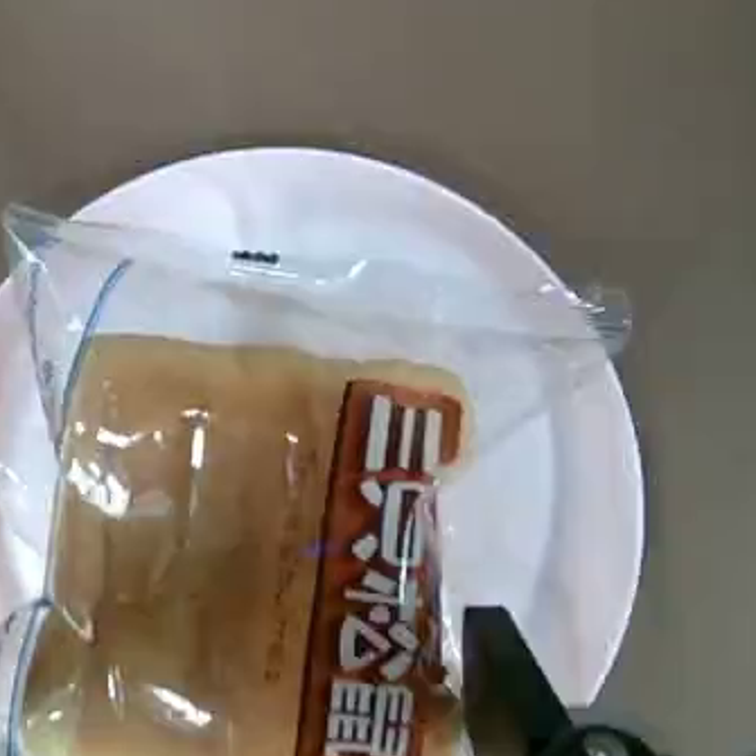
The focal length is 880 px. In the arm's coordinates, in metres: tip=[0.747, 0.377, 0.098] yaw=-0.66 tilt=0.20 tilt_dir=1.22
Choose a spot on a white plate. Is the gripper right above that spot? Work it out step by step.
White plate: pixel (560, 563)
Going straight down, the gripper lands at: (216, 614)
Offset right in the picture ≈ 0.080 m
Offset up in the picture ≈ -0.006 m (measured in the arm's xy plane; from this camera angle, the point appears above the landing spot)
Picture right, in the arm's axes = (cos(yaw), sin(yaw)) = (cos(-0.66), sin(-0.66)) = (0.790, -0.613)
Picture up, in the arm's axes = (-sin(yaw), cos(yaw)) = (0.613, 0.790)
Move = offset right · picture right + offset up · picture up = 0.080 · (0.790, -0.613) + (-0.006) · (0.613, 0.790) = (0.060, -0.054) m
Goal = tip + move = (0.747, 0.377) + (0.060, -0.054) = (0.807, 0.323) m
Distance to move = √(0.060² + (-0.054)²) = 0.081 m
Lined up (within 0.02 m)? 0.081 ≥ 0.02, so no
